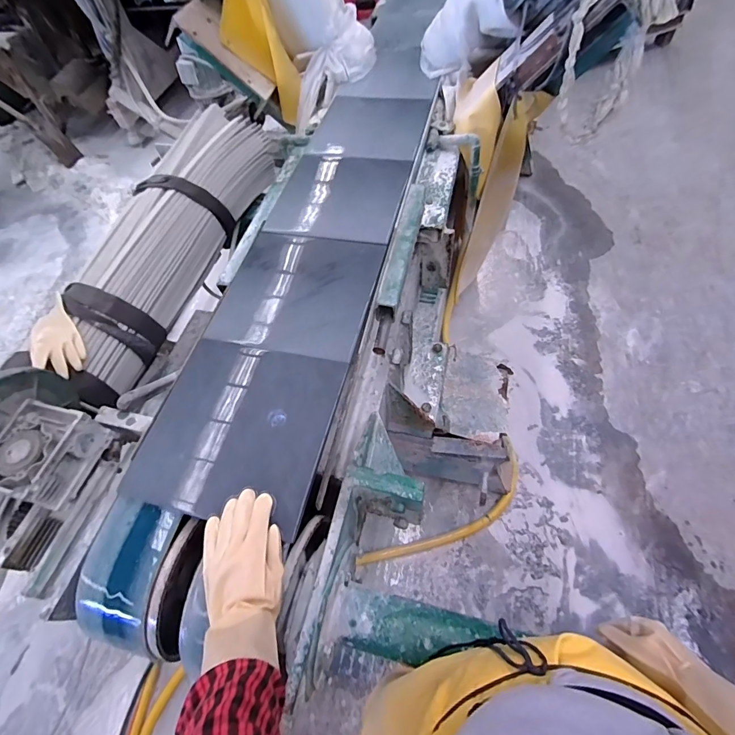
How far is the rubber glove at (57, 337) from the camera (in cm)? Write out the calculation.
Opposite edges: (59, 295), (59, 375)
True span: about 18.6 cm
Span in pixels = 375 - 295 = 80 px
Focal length: about 400 px
Distance = focal length * true span / span in pixels = 400 * 18.6 / 80 = 93.0 cm
